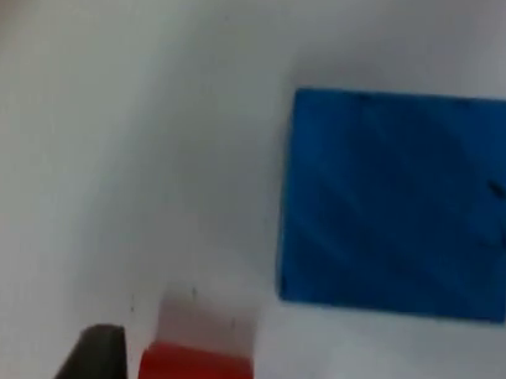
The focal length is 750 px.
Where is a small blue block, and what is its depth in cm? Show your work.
Location: (398, 193)
Endpoints: (391, 309), (404, 95)
Size in the image = √((404 - 391)² + (309 - 95)²) = 214 px
True size ≈ 4.9 cm
Distance = focal length · true size / size in the image = 750 · 4.9 / 214 = 17.2 cm
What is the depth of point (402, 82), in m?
0.222
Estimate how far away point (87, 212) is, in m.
0.227
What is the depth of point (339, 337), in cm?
21.5
